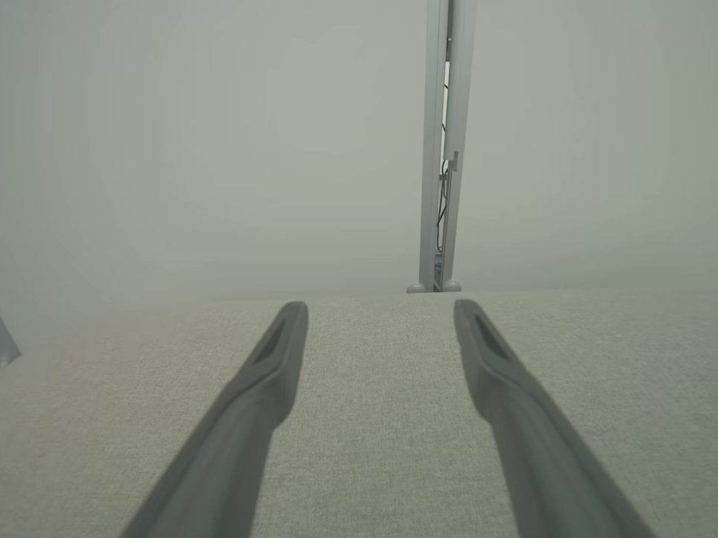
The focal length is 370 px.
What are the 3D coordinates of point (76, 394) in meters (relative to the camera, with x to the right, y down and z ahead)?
(-0.248, 0.111, 0.328)

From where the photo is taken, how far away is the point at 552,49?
1.903ft

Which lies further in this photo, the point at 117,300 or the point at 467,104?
the point at 117,300

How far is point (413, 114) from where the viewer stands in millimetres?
631

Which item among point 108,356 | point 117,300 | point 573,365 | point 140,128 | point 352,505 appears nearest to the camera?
point 352,505

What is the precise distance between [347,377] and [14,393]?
1.011 ft

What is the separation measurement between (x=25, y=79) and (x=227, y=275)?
467mm

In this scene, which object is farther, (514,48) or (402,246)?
(402,246)

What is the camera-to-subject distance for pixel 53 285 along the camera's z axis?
81.5 cm

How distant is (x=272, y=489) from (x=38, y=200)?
80.3 cm

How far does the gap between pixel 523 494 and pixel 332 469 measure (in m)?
0.203

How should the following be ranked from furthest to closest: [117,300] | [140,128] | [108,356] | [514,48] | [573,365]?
[117,300]
[140,128]
[514,48]
[108,356]
[573,365]

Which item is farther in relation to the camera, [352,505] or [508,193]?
[508,193]

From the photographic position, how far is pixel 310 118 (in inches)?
25.35

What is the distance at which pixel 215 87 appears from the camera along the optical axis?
63.3 cm

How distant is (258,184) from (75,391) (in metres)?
0.457

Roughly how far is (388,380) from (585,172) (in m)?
0.594

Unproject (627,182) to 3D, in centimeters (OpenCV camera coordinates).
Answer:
(50.6, -16.5, 65.3)

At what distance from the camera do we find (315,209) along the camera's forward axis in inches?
28.02

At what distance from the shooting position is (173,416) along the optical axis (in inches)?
11.48

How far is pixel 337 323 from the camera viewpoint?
403mm

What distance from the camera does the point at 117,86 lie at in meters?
0.640

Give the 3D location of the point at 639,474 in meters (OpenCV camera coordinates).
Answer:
(0.179, 0.132, 0.211)
